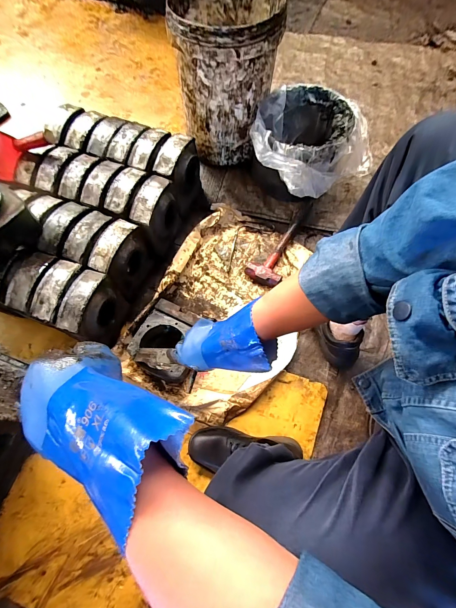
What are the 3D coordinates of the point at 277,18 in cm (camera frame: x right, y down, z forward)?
(10.9, -63.7, 71.1)

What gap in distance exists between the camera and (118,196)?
73.3 cm

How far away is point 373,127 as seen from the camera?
41.22 inches

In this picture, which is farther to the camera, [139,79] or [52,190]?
[139,79]

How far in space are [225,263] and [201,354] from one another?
44.6cm

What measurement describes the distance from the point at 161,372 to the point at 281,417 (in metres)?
0.325

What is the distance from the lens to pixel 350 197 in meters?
0.941

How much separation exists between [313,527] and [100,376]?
0.721 ft

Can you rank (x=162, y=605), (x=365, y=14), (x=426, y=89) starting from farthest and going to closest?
(x=365, y=14), (x=426, y=89), (x=162, y=605)

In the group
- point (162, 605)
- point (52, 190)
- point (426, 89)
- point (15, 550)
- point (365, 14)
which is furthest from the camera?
point (365, 14)

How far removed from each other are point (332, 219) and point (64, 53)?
1274mm

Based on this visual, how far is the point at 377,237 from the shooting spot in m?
0.273

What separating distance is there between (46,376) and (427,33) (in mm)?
1648

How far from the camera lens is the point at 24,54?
1.182 metres

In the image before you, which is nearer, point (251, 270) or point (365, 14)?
point (251, 270)

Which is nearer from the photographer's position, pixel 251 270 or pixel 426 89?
pixel 251 270

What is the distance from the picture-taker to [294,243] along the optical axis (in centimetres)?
87.4

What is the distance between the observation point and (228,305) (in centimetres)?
78.4

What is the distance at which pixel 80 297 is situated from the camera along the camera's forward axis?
1.952 ft

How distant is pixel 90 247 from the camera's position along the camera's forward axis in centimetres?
66.3

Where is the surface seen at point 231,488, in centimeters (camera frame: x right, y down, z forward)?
(0.2, 17.5, 23.0)

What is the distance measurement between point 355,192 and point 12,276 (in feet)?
3.347

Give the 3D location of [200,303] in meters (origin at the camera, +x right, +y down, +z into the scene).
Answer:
(-0.083, 0.010, 0.786)
